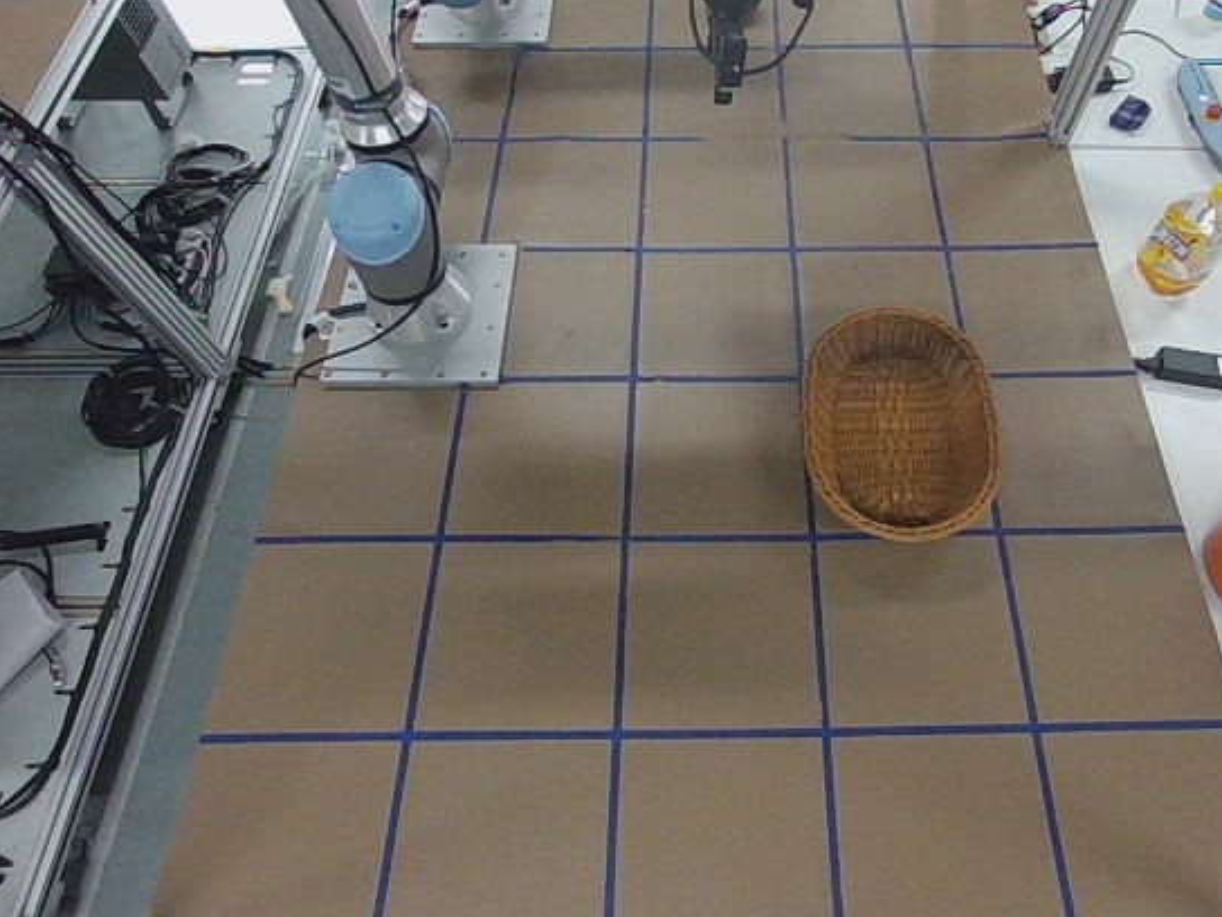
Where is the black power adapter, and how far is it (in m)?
(1193, 367), 1.254 m
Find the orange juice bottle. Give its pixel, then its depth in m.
(1191, 239), 1.260 m
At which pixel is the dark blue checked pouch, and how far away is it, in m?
(1133, 111), 1.524 m
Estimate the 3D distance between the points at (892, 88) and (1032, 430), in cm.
70.7
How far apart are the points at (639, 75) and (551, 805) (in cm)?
120.9
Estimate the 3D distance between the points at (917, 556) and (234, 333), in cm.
179.6
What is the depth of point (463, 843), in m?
0.89
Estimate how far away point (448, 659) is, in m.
0.99
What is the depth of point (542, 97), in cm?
147.2
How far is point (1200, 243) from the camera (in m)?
1.26
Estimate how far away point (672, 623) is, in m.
1.01
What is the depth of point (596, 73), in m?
1.51
